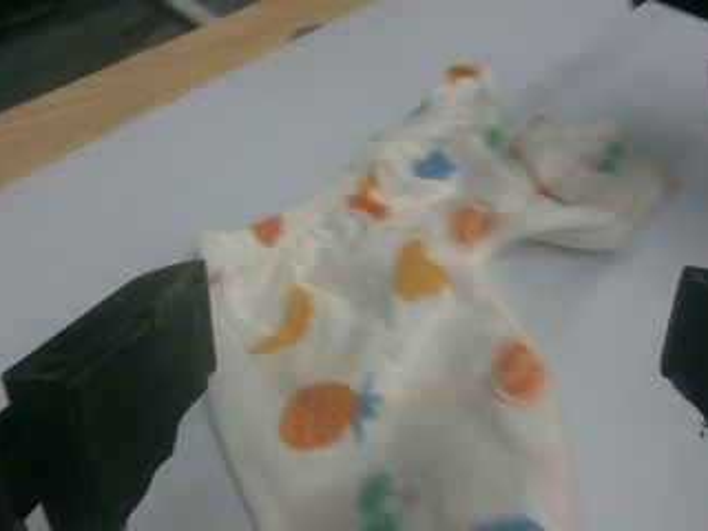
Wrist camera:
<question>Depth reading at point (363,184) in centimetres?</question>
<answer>Around 26.1 centimeters</answer>
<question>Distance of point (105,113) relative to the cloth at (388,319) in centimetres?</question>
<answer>Around 26.4 centimeters</answer>
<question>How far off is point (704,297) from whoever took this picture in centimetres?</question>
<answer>Around 7.2 centimeters</answer>
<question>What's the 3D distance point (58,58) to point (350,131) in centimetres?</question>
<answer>Around 136.7 centimeters</answer>
